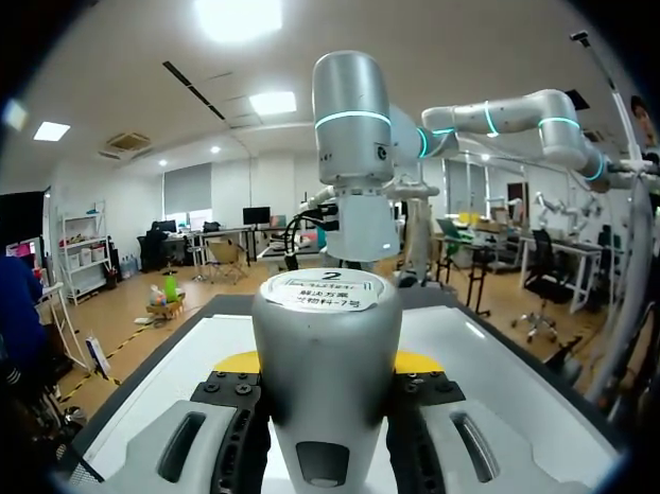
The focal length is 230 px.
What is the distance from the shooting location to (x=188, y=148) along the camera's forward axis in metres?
3.528

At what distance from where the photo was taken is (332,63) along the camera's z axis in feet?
0.720

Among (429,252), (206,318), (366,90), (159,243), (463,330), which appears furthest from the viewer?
(159,243)

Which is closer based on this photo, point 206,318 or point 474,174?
point 206,318

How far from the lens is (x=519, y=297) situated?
6.771ft

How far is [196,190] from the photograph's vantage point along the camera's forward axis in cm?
461.1

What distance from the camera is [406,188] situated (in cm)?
176.9

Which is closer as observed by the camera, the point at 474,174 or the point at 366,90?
the point at 366,90

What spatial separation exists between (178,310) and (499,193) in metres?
6.384

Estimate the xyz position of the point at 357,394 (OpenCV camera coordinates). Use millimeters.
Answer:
(9, 52, 67)

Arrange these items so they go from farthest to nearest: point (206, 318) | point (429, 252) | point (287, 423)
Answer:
point (429, 252), point (206, 318), point (287, 423)

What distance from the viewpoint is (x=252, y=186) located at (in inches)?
190.40

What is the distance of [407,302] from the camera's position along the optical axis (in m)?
0.523

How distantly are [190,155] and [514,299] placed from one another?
20.416ft

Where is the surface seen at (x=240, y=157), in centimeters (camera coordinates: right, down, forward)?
(-211.9, -214.0, 473.0)

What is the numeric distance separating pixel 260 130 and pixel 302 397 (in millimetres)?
4164

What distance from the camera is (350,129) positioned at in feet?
0.746

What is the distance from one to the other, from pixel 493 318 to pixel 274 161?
4.939 metres

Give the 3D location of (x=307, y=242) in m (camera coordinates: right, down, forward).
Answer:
(-0.158, -0.033, 1.559)

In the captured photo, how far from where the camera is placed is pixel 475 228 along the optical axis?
12.064 ft

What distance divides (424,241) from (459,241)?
1.206 feet

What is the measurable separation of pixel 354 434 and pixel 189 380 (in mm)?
299

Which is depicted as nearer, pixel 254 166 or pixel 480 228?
pixel 480 228
